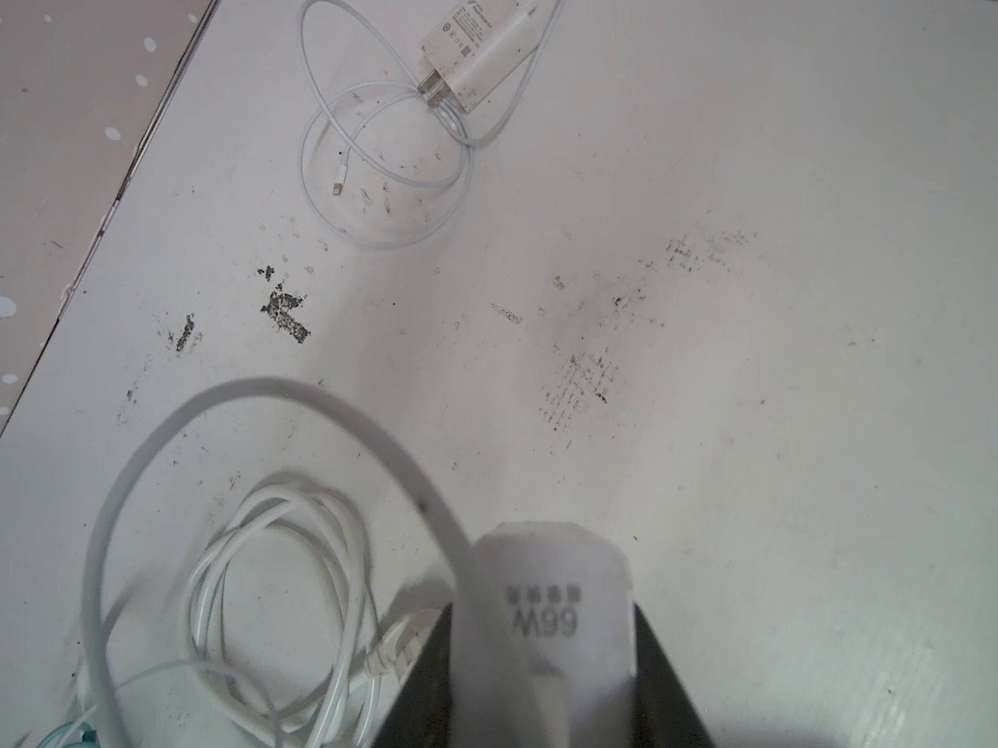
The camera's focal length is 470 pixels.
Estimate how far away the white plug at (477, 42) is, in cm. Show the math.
Actual span: about 4.8 cm
Edge pixels: (449, 13), (508, 74)
Span in the image = sqrt((508 - 449)^2 + (74 - 13)^2) = 85 px
Distance from the camera = focal length * actual span / span in the image = 470 * 4.8 / 85 = 26.5 cm
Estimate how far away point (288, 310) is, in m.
0.316
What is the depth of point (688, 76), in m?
0.256
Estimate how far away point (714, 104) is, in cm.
24.8
